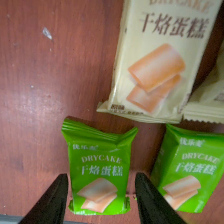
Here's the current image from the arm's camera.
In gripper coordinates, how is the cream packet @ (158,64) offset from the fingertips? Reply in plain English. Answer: 2.5 cm right, 8.0 cm up and 0.1 cm forward in the gripper frame.
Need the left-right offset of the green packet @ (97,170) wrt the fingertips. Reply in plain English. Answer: 0.5 cm left, more or less.
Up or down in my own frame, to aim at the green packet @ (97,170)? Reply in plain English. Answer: It has to go up to point at the green packet @ (97,170).
